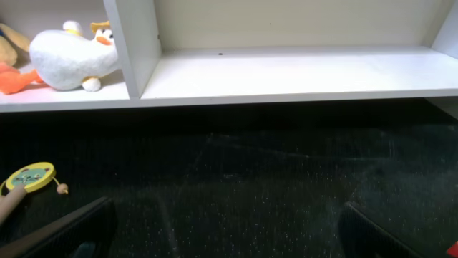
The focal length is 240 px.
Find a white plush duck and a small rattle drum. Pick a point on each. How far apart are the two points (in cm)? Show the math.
White plush duck: at (72, 60), depth ≈ 28.5 cm
Small rattle drum: at (25, 180), depth ≈ 28.8 cm
Offset in the image plane ≈ 15.9 cm
Depth offset = 28.8 - 28.5 = 0.3 cm
Distance = √(offset in the image plane² + depth offset²) = √(15.9² + 0.3²) = 15.9 cm
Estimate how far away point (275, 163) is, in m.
0.33
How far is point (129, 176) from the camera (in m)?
0.31
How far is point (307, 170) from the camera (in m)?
0.32
